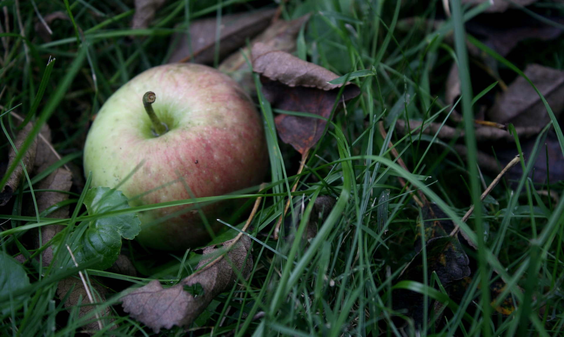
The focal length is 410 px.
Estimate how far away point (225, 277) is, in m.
0.142
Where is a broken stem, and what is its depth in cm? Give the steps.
Location: (293, 189)
Endpoints: (275, 239), (307, 150)
Size in pixels = sqrt((307 - 275)^2 + (239 - 150)^2) = 95 px
Real size: about 3.9 cm
Distance = focal length * real size / size in pixels = 410 * 3.9 / 95 = 16.8 cm
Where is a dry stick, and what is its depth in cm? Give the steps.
Location: (234, 240)
Endpoints: (186, 281), (265, 184)
Size in pixels = sqrt((265 - 186)^2 + (281 - 184)^2) = 125 px
Real size: about 4.8 cm
Distance = focal length * real size / size in pixels = 410 * 4.8 / 125 = 15.7 cm
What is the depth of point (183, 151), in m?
0.159
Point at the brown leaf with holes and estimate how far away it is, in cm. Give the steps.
Location: (183, 301)
Endpoints: (137, 319), (250, 254)
Size in pixels = sqrt((250 - 137)^2 + (319 - 254)^2) = 130 px
Real size: about 4.2 cm
Distance = focal length * real size / size in pixels = 410 * 4.2 / 130 = 13.2 cm
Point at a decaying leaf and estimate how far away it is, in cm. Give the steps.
Location: (459, 133)
Endpoints: (396, 127), (537, 134)
Size in pixels = sqrt((537 - 396)^2 + (134 - 127)^2) = 141 px
Real size: about 6.5 cm
Distance = focal length * real size / size in pixels = 410 * 6.5 / 141 = 18.9 cm
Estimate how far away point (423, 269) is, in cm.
14.6
